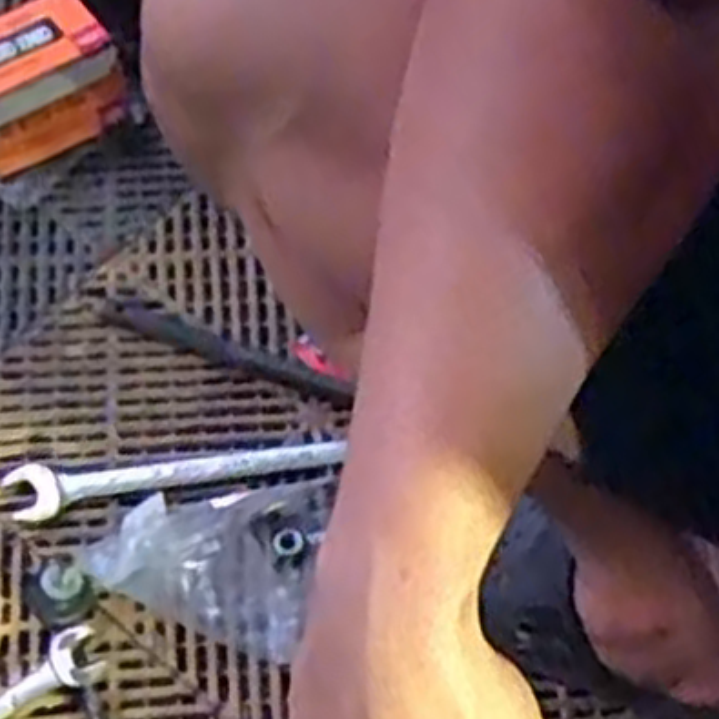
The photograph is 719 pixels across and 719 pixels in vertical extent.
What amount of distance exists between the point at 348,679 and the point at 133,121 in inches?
26.31

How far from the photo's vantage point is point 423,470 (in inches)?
15.91

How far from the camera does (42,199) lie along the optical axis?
0.97 meters

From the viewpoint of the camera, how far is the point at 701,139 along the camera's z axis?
1.396 ft

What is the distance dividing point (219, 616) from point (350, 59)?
43.1 cm

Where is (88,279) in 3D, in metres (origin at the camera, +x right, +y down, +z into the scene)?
(-0.197, -0.056, 0.939)

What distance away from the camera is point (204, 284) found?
3.085 ft

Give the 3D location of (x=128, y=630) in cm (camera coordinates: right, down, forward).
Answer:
(-14.8, 17.3, 79.9)

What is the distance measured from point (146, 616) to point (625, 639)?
299mm

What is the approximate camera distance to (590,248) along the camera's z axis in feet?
1.37

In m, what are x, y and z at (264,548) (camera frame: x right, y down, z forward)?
(-0.061, 0.122, 0.813)

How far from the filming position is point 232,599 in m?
0.80

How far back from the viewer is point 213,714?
0.78 metres

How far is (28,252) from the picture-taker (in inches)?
37.43

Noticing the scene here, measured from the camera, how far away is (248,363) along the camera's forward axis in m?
0.91
